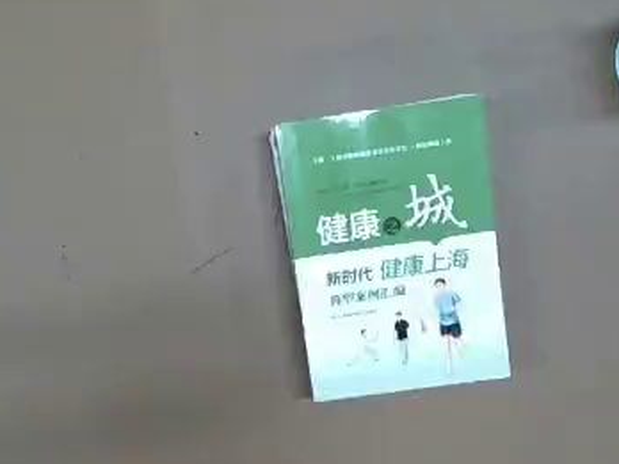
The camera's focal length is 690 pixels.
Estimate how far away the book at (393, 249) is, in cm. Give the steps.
Real span: about 23.9 cm
Edges: (375, 110), (411, 389)
Span in the image = sqrt((411 - 375)^2 + (389 - 110)^2) = 281 px
Depth = focal length * real span / span in the image = 690 * 23.9 / 281 = 58.7 cm
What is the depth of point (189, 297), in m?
0.629
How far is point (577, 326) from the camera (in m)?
0.637
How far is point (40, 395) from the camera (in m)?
0.641
